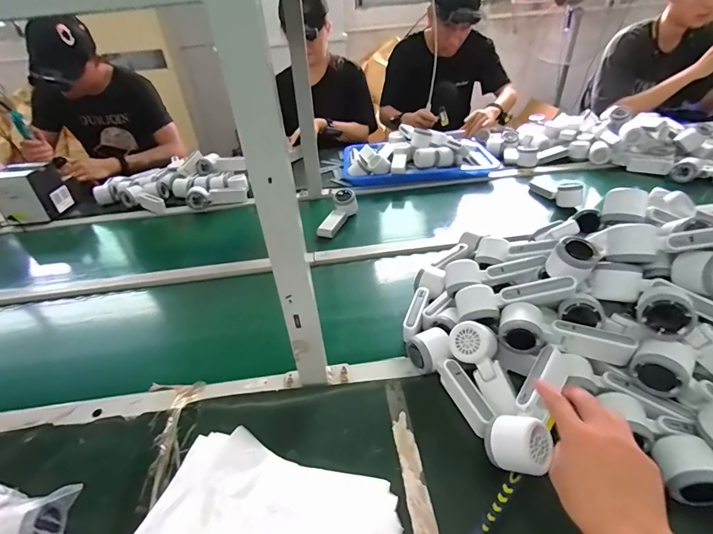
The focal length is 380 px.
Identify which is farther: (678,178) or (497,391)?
(678,178)

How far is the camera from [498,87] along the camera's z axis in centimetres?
161.0

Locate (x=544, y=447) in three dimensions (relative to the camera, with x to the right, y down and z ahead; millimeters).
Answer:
(206, 198, 415)

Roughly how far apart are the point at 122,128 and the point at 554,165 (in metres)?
1.584

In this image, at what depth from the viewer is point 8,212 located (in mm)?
1077

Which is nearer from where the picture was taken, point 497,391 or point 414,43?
point 497,391

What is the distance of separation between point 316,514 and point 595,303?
0.454 meters

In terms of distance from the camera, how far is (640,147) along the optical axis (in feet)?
3.767

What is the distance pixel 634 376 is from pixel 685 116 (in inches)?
60.57

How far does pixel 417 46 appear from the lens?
161.3 cm

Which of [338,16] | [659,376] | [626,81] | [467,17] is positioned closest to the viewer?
[659,376]

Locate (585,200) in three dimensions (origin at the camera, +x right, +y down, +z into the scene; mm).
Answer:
(561, -163, 927)

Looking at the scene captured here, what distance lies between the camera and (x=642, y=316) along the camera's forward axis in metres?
0.486

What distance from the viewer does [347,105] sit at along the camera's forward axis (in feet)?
4.824

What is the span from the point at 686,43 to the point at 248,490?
200.5 centimetres

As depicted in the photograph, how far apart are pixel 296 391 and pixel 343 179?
0.782 m

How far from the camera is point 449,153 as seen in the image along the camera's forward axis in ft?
3.794

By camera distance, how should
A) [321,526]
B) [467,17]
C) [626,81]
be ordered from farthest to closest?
[626,81] → [467,17] → [321,526]

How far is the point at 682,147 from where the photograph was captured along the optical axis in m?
1.119

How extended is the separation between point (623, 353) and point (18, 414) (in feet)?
2.879

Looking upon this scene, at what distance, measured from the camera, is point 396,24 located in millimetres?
2415

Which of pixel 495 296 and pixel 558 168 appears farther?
pixel 558 168

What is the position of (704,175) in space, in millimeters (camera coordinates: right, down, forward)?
(938, -247, 1021)
